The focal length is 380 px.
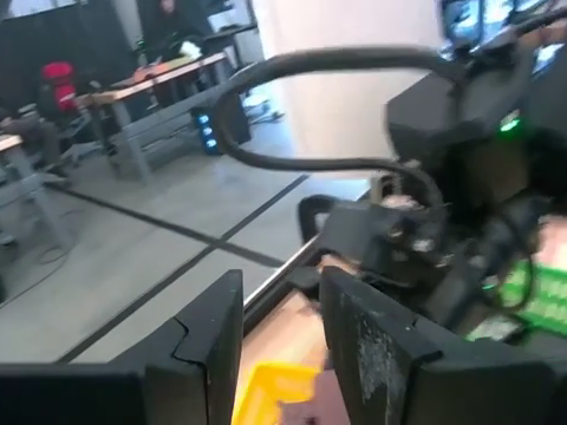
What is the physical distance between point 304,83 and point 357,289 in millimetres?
278

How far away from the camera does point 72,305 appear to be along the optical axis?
204.4 centimetres

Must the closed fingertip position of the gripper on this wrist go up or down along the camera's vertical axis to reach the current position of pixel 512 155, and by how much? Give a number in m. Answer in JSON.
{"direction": "up", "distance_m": 0.050}

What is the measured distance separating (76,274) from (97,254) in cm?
21.4

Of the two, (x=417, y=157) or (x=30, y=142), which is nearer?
(x=417, y=157)

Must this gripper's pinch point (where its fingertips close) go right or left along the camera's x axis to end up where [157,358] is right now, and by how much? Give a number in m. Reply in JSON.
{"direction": "left", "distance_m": 0.020}

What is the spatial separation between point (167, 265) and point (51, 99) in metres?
2.513

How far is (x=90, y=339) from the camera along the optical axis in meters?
1.769

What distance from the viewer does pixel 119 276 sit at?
7.205 feet

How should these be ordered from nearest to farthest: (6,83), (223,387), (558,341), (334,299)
(223,387) < (334,299) < (558,341) < (6,83)

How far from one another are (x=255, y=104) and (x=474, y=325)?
4.547m

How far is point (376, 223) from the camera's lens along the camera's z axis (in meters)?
0.199

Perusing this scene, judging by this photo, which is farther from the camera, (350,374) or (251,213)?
(251,213)

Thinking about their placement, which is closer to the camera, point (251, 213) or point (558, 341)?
point (558, 341)

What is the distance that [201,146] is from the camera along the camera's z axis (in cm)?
403.3

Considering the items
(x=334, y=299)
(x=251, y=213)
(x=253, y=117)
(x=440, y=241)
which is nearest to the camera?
(x=334, y=299)

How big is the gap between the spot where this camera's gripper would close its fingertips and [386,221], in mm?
100

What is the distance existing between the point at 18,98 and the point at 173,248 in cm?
245.0

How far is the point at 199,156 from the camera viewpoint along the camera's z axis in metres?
3.807

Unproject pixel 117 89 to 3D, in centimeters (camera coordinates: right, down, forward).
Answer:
(-142.7, -106.2, 317.8)

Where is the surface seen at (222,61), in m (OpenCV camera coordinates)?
(-0.605, -1.487, 3.748)

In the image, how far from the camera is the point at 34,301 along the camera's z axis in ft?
7.102

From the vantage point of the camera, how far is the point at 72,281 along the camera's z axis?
7.453 ft

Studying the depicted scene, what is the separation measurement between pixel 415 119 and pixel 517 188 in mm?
72

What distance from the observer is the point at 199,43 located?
12.214 ft

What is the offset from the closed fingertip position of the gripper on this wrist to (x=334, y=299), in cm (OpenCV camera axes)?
(1.2, 0.1, -1.7)

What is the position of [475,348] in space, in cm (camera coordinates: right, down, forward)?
(3.1, 2.2, 6.5)
